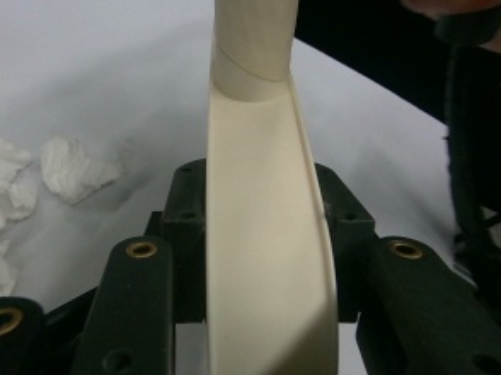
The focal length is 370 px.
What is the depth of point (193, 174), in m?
0.10
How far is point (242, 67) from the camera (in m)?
0.10
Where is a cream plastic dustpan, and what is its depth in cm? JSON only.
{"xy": [270, 270], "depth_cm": 7.4}
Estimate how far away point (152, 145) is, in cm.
24.2
